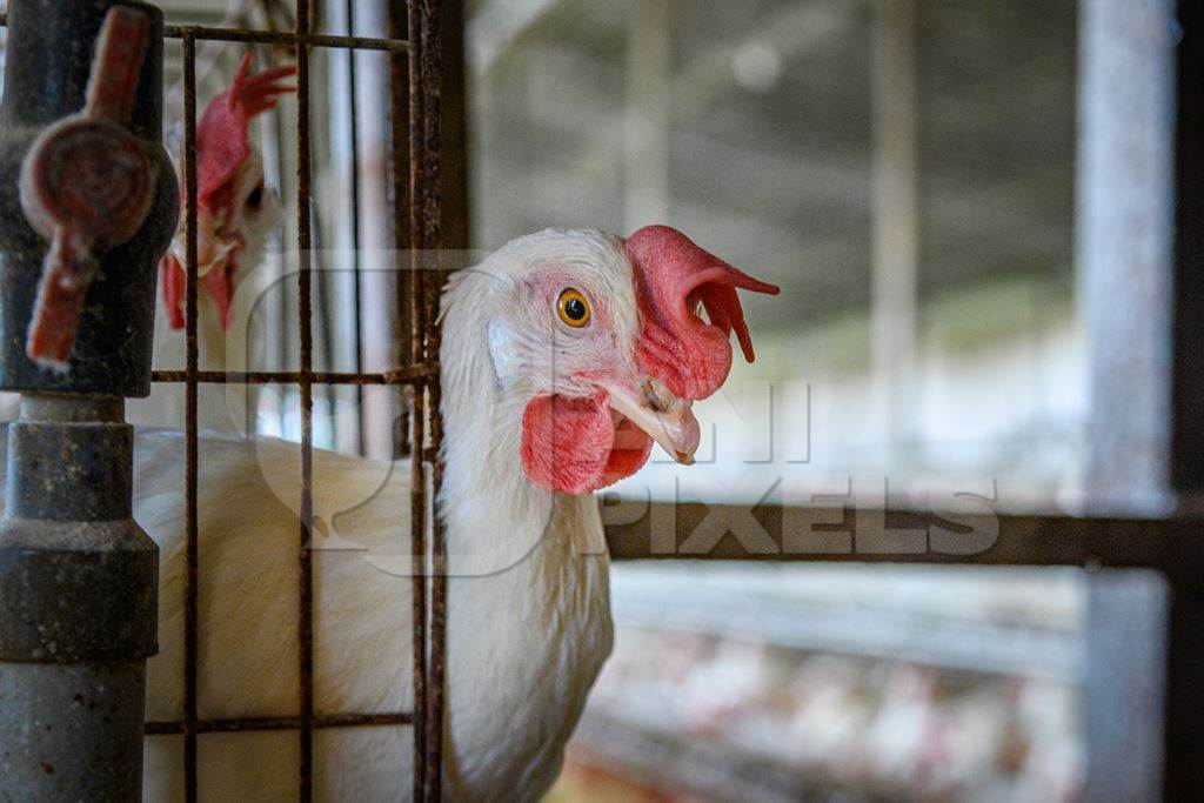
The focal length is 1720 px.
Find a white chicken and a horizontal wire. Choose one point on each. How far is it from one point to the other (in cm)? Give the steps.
White chicken: pixel (218, 243), depth ≈ 69.9 cm
Horizontal wire: pixel (302, 377), depth ≈ 43.9 cm
Difference across the image ≈ 9.8 cm
Depth difference = 69.9 - 43.9 = 26.0 cm
Total distance = √(difference across the image² + depth difference²) = √(9.8² + 26.0²) = 27.8 cm
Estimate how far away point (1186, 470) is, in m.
0.66
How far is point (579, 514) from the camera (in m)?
0.49
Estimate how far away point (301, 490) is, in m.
0.47
